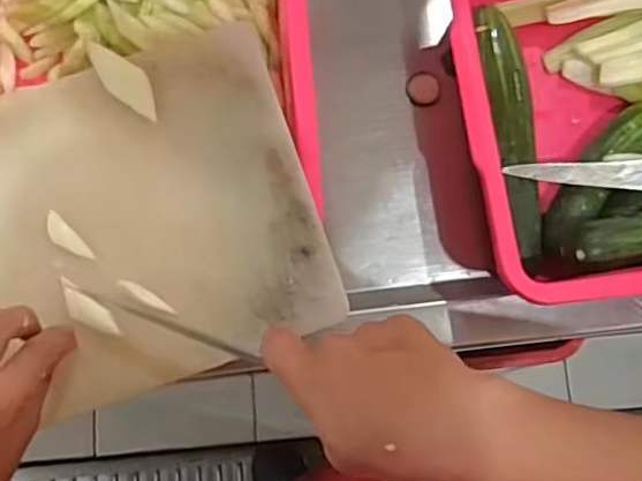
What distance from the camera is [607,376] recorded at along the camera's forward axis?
1.402 meters

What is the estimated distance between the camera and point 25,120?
1.726ft

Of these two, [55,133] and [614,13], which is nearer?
[55,133]

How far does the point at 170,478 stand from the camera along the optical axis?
145.4cm

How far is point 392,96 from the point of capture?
26.39 inches

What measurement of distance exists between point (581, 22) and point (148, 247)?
425 millimetres

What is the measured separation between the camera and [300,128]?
0.539 metres

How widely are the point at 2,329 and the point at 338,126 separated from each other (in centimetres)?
33.9

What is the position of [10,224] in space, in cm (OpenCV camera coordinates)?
(-21.0, -1.2, 51.7)

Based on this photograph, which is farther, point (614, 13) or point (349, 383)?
point (614, 13)

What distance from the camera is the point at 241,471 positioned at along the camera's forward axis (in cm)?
145.0

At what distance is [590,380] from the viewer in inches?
55.33

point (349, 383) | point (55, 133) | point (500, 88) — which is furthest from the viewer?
point (500, 88)

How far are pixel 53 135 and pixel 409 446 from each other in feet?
1.069

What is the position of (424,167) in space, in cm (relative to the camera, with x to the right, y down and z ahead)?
(9.4, -6.6, 65.7)

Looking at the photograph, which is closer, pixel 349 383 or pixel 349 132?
pixel 349 383

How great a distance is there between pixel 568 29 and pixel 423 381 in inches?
16.17

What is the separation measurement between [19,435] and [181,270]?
140 millimetres

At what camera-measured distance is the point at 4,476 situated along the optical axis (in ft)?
1.468

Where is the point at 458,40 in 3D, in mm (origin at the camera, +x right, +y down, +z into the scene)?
(104, -150, 547)

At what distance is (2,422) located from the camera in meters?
0.429

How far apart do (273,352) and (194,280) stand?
10.6 centimetres

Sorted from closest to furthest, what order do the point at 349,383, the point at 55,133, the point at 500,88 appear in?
the point at 349,383 → the point at 55,133 → the point at 500,88
